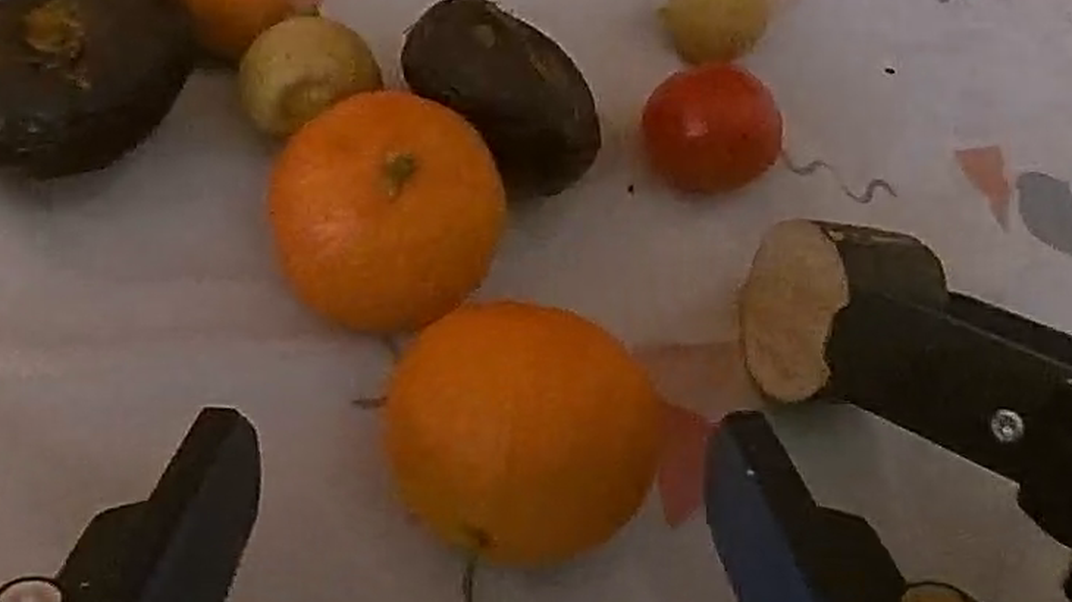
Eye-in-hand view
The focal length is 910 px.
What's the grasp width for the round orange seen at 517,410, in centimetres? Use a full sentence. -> A grasp on the round orange seen at 517,410 requires a jaw opening of about 4.0 centimetres.
